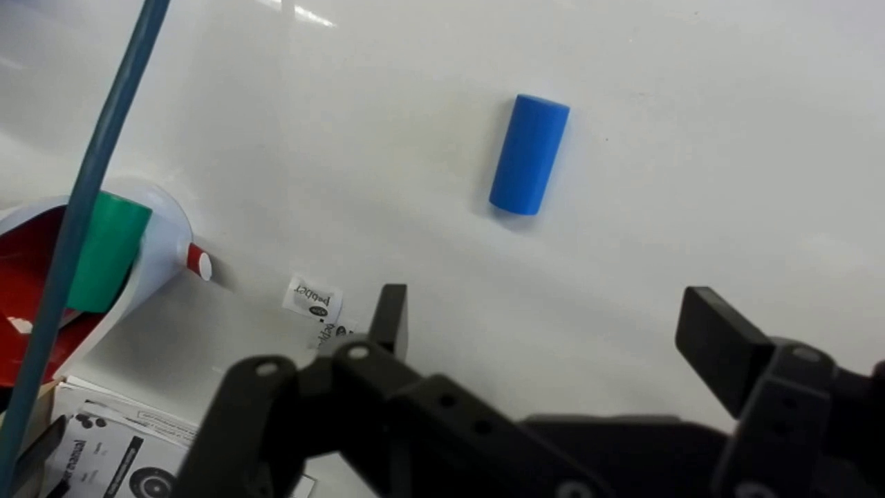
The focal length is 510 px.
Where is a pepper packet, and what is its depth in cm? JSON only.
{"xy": [311, 301], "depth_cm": 34.6}
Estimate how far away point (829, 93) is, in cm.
26.7
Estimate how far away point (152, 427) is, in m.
0.39
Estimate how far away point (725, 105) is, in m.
0.27
